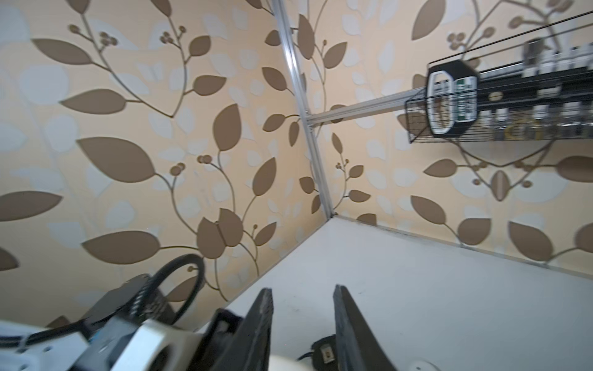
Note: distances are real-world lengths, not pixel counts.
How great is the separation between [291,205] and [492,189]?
63.8cm

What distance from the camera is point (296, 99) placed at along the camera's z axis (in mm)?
865

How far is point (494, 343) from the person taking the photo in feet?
1.235

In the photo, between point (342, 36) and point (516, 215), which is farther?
point (342, 36)

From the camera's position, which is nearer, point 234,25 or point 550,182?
point 550,182

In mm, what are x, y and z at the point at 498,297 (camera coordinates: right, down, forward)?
(416, 236, 446)

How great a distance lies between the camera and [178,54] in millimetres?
587

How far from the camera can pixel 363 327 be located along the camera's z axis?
69 mm

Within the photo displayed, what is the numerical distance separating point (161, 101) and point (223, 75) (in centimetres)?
20.3

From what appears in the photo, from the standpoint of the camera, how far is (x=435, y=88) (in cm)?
39.5

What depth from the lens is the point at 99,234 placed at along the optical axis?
0.502m

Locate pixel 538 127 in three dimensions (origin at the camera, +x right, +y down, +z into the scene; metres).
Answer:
(0.356, -0.075, 0.317)

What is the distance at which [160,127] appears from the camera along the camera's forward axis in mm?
569

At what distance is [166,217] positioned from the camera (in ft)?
1.929

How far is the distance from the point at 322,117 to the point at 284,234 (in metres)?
0.466

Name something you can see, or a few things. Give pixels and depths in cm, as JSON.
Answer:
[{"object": "label", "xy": [463, 97], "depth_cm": 36.9}]

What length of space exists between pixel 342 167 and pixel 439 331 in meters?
0.558

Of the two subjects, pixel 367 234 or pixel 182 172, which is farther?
pixel 367 234
